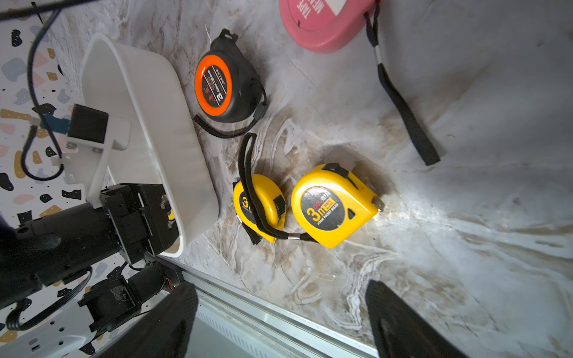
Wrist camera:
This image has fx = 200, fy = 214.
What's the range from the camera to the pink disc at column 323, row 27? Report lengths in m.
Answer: 0.122 metres
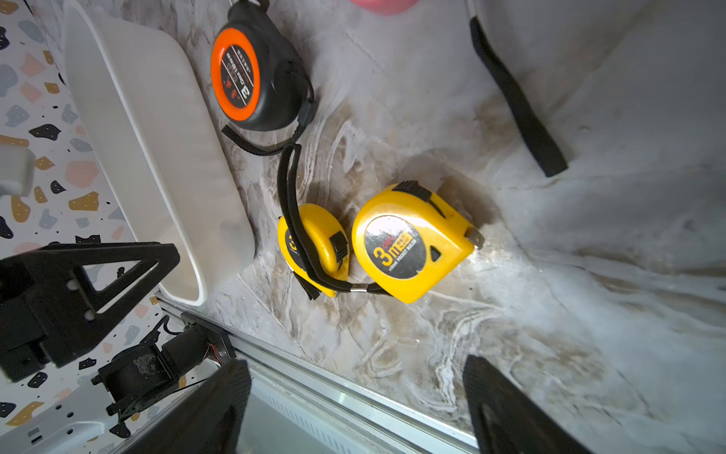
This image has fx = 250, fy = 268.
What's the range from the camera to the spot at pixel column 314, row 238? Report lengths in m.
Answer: 0.166 metres
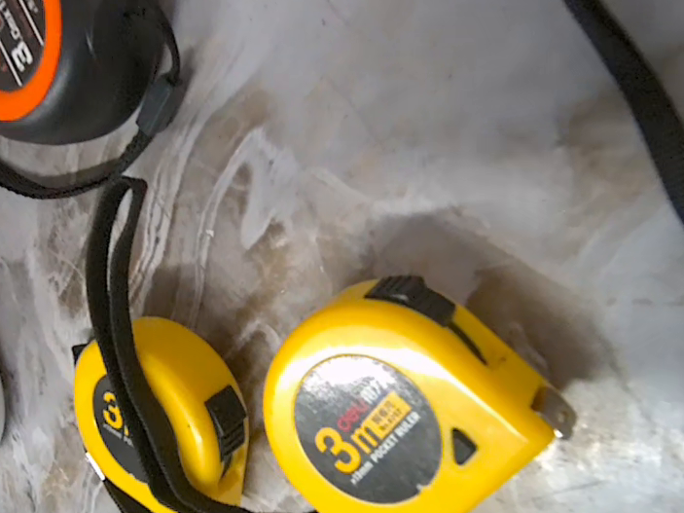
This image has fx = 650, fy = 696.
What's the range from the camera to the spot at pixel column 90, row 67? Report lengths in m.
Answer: 0.156 metres
